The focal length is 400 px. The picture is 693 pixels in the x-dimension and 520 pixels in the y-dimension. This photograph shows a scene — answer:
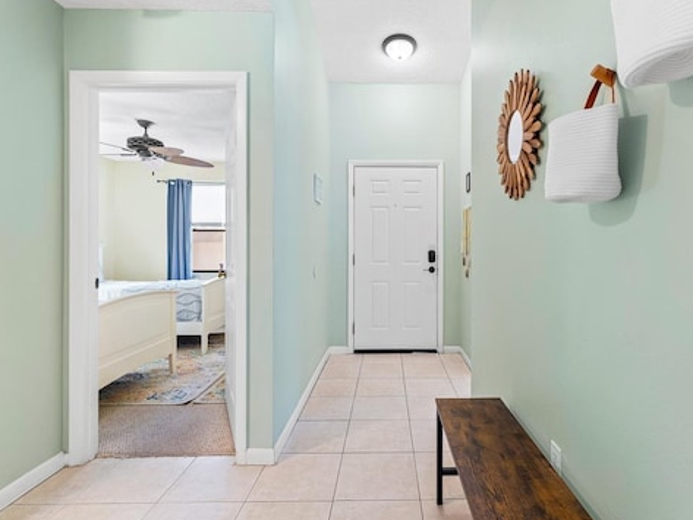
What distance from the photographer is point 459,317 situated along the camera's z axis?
4072 mm

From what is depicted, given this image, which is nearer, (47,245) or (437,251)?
(47,245)

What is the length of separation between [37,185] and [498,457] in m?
2.38

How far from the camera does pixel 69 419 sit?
7.58 feet

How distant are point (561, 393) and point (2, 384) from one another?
2311 millimetres

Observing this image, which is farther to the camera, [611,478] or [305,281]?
[305,281]

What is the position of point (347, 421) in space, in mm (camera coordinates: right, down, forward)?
(28, 1043, 2675)

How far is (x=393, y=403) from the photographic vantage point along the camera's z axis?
2.91 metres

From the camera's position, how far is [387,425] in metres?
2.57

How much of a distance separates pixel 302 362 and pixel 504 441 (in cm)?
180

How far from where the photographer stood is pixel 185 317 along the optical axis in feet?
14.8

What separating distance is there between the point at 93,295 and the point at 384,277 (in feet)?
8.38

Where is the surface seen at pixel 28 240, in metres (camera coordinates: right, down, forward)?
(-1.48, -0.10, 2.09)

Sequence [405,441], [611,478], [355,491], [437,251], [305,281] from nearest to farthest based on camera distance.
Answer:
[611,478] → [355,491] → [405,441] → [305,281] → [437,251]

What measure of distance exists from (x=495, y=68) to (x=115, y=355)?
10.0 ft

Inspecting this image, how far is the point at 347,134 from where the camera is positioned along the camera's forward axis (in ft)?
13.6

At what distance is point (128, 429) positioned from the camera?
2.71 meters

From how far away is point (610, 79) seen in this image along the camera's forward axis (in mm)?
871

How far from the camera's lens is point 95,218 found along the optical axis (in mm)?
2325

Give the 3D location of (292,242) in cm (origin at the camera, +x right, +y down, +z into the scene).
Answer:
(-33, -12, 264)

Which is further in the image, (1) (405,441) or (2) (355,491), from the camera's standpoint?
(1) (405,441)

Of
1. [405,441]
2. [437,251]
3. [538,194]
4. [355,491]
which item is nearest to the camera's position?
[538,194]

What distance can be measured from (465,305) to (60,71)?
11.1 feet
